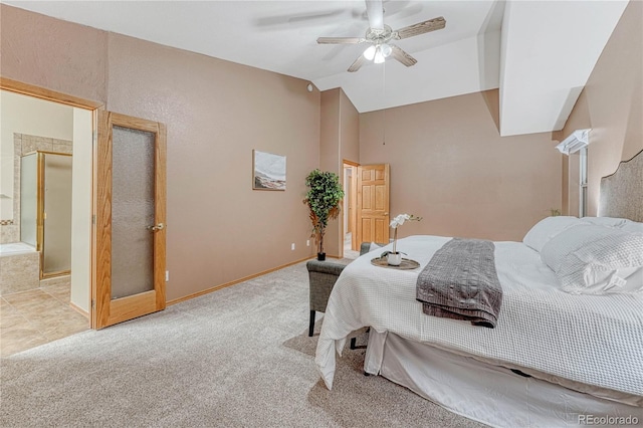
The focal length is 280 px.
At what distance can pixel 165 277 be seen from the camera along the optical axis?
3.07 metres

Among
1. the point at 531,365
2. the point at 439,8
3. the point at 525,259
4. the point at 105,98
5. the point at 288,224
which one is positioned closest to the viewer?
the point at 531,365

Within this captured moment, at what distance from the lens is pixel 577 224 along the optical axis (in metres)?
2.11

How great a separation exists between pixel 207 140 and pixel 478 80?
4.56 metres

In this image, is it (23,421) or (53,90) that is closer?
(23,421)

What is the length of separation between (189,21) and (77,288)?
3063mm

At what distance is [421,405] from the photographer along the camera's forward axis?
1658mm

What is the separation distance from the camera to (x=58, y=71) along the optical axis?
2.31 m

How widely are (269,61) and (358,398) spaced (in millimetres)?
4159

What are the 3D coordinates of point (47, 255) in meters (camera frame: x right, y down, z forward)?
(-4.00, 0.61, 4.04)

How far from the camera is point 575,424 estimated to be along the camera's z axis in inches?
54.2

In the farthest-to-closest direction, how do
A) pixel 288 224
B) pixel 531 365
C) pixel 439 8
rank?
pixel 288 224
pixel 439 8
pixel 531 365

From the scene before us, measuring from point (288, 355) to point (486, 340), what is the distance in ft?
4.63

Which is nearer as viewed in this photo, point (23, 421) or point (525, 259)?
point (23, 421)

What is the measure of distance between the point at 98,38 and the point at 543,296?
12.8ft

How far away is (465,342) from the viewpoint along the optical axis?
1486 mm

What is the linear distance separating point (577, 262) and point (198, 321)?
3.01 meters

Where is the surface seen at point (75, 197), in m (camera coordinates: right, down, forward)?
(-2.67, -0.18, 3.00)

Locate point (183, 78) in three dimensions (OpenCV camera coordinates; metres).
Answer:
(-1.62, -1.58, 3.24)

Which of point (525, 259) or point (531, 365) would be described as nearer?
point (531, 365)

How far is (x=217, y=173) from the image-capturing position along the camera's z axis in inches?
145

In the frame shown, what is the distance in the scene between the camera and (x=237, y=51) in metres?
3.51

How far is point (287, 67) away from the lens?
4375 mm
